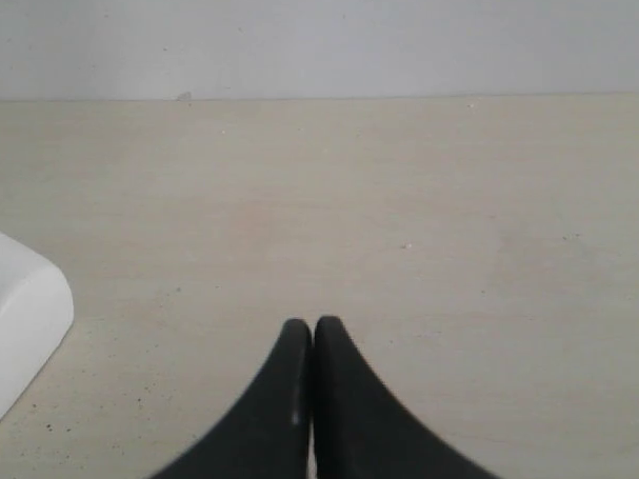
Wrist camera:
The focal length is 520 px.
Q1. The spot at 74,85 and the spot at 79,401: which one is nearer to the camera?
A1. The spot at 79,401

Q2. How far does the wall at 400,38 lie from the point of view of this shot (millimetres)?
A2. 621mm

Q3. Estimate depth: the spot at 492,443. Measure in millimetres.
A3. 284mm

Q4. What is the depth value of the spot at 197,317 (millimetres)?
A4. 369mm

